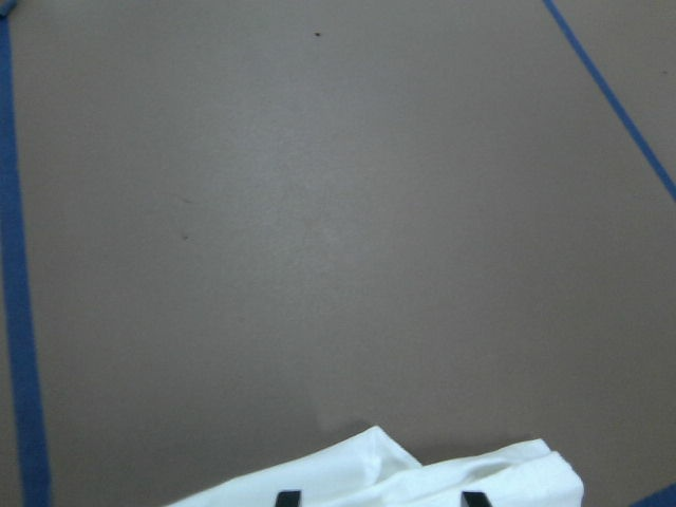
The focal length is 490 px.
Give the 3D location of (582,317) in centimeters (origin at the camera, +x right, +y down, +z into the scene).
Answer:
(13.6, 3.7, 27.4)

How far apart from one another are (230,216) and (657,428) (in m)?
0.25

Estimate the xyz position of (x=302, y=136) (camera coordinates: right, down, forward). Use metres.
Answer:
(-0.022, -0.068, 0.286)

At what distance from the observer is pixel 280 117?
28.9 cm

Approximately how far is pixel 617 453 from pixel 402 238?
5.98 inches

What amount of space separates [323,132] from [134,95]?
10.8 centimetres

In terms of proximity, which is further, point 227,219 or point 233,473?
point 227,219

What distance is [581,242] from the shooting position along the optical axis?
29.8cm

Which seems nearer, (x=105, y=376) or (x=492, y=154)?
(x=105, y=376)

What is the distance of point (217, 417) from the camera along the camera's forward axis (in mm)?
209

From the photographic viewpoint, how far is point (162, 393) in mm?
209

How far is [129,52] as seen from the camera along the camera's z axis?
285 millimetres

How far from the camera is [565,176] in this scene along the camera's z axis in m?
0.32

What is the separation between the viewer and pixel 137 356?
21.3cm

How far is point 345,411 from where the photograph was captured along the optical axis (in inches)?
8.76

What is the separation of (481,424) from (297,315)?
10.2cm

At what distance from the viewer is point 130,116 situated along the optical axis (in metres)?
0.27

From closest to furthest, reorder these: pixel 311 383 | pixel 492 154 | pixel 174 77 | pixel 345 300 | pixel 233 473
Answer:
pixel 233 473 < pixel 311 383 < pixel 345 300 < pixel 174 77 < pixel 492 154

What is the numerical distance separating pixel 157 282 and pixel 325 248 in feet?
0.28

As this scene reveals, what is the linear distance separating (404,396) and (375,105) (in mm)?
181

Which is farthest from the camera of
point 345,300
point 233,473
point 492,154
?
point 492,154

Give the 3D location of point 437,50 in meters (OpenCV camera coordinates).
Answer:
(0.070, -0.144, 0.348)
